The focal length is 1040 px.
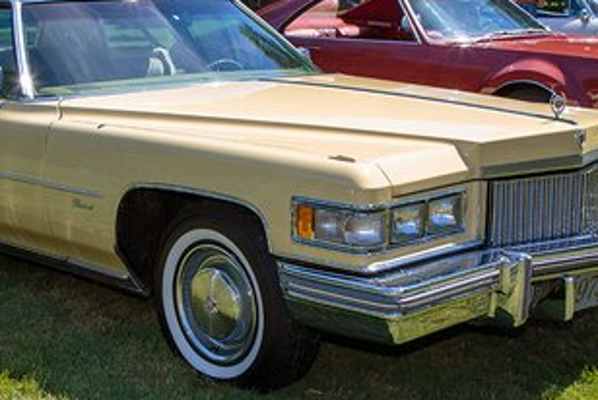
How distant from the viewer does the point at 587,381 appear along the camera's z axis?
412cm

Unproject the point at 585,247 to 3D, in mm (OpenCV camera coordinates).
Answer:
(1060, 177, 3906)

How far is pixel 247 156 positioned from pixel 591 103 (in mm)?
4111

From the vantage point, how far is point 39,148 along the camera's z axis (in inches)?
171

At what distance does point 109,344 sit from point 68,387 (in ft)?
1.53

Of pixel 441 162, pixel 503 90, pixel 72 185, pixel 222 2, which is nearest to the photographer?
pixel 441 162

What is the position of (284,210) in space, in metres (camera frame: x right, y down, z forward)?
(-0.05, 0.04, 3.53)

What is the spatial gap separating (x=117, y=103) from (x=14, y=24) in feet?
2.42

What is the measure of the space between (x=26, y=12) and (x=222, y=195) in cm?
165

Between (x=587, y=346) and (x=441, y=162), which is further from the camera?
(x=587, y=346)

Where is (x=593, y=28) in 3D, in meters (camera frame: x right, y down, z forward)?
(3.22, -1.89, 11.56)

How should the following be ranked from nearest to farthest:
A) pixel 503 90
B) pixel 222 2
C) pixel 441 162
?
pixel 441 162
pixel 222 2
pixel 503 90

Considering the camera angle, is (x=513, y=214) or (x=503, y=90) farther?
(x=503, y=90)

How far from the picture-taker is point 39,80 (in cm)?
461

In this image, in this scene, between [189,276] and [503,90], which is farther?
[503,90]

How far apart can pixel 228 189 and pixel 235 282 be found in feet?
1.33

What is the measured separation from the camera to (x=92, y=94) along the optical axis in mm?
4551

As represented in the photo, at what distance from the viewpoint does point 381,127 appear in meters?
3.95

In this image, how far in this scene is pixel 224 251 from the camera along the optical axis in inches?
154

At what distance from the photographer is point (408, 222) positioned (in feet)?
11.6

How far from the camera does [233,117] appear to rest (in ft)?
13.4

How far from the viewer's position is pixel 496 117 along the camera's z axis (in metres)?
4.16

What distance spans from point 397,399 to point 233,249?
2.80 feet
